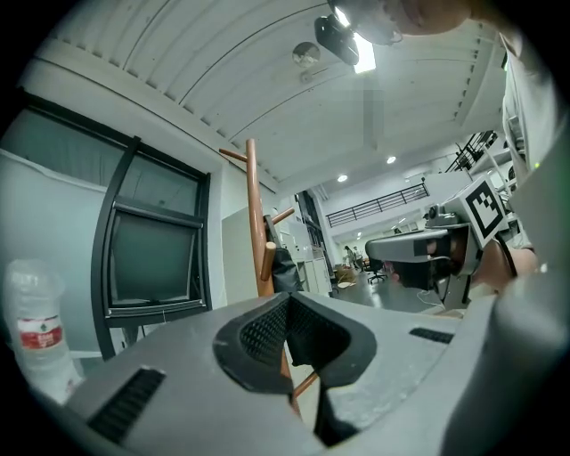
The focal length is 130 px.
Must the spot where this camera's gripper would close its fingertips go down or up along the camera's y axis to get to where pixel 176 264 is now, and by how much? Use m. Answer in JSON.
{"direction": "down", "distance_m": 0.325}

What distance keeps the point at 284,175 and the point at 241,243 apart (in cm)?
179.8

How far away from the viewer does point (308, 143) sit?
179.5cm

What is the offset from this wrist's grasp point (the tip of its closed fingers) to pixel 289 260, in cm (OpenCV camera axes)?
(0.0, 2.0, 17.4)

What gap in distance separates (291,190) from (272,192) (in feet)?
1.208

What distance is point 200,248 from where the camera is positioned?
1.214 meters

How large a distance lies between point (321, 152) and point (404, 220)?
7.083 m

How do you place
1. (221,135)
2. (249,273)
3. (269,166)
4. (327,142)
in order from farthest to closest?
(269,166), (327,142), (221,135), (249,273)

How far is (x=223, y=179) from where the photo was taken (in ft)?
4.650

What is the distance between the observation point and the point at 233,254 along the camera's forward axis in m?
1.053

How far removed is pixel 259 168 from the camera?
205.8cm

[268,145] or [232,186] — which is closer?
[232,186]

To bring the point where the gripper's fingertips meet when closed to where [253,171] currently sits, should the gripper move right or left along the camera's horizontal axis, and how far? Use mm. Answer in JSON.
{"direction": "left", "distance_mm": 96}

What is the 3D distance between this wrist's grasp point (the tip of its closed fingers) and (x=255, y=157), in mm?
378

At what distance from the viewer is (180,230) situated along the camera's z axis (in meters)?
1.162

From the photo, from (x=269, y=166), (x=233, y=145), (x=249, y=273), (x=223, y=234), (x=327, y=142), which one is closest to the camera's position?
(x=249, y=273)

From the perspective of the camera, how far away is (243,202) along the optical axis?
164.9 cm

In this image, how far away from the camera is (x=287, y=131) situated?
1.540m

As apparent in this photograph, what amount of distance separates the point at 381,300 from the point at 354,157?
2863mm

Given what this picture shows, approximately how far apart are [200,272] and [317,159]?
232.7cm

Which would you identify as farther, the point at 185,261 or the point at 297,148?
the point at 297,148

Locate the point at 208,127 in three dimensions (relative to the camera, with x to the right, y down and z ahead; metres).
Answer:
(-0.891, -1.140, 1.220)

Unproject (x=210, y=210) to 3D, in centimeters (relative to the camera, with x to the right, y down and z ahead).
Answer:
(-82.9, -17.4, 135.9)

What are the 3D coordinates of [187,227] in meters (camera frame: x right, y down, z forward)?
(-1.029, 0.012, 1.222)

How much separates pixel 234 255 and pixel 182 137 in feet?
4.198

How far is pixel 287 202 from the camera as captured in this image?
118.03 inches

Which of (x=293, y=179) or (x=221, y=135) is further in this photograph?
(x=293, y=179)
